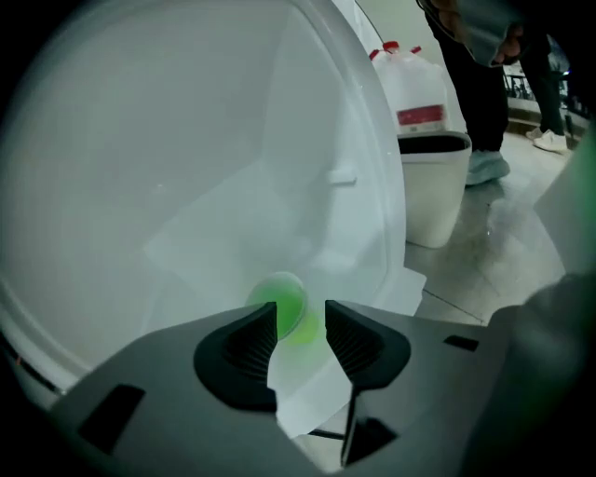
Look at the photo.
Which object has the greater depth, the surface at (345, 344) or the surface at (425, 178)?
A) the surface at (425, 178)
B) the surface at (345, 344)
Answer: A)
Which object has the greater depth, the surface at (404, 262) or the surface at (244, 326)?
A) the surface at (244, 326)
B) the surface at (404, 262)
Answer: B)
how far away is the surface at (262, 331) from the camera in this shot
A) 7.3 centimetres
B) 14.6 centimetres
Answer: A)
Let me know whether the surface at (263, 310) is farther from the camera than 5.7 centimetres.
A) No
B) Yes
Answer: B)
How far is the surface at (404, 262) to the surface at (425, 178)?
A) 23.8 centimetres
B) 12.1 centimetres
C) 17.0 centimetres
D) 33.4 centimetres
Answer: C)
